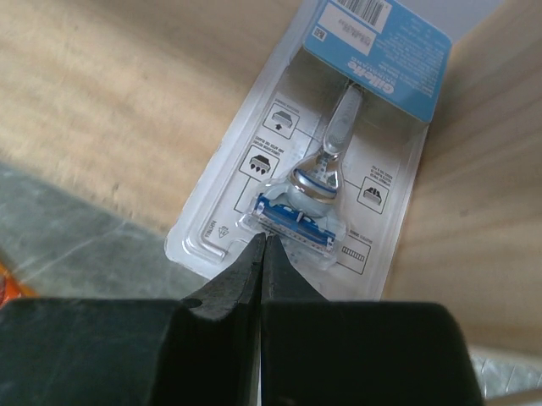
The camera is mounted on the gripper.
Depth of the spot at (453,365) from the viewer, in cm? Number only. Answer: 2.9
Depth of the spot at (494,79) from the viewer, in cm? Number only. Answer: 16.1
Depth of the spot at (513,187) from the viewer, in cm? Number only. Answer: 12.0
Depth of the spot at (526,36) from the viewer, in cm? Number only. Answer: 15.5
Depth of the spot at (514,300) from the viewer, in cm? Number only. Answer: 10.1
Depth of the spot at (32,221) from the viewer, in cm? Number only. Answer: 31.7
